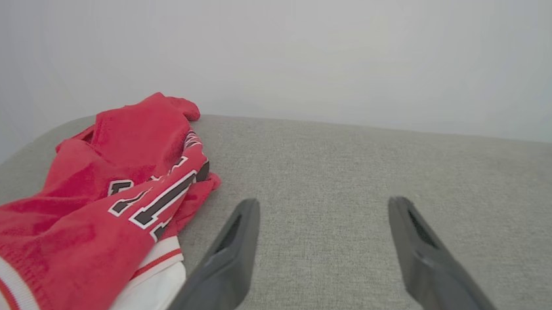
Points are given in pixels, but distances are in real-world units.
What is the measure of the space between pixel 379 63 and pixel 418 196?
311mm

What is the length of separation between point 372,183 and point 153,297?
0.696 ft

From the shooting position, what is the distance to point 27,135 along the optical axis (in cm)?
67.6

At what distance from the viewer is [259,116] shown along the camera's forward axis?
0.61 meters

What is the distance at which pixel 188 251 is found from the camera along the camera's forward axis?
0.849ft

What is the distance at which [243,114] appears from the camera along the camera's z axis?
607mm

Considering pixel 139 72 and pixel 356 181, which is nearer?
pixel 356 181

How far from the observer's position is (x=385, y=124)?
0.59 metres

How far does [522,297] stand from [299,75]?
0.45 metres

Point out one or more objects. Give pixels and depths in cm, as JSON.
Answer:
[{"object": "garment", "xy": [85, 219], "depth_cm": 22.5}]

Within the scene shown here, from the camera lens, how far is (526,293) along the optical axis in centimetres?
20.9

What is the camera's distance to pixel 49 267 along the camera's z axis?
0.646ft

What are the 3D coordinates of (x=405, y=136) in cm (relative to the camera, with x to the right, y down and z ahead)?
(17.0, -2.4, 40.7)

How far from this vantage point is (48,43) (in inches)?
22.87

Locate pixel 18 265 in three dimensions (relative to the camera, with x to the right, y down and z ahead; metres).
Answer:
(-0.140, 0.060, 0.193)

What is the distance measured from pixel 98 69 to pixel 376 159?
0.50 m

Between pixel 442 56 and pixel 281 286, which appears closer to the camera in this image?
pixel 281 286

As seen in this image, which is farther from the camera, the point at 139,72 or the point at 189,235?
the point at 139,72
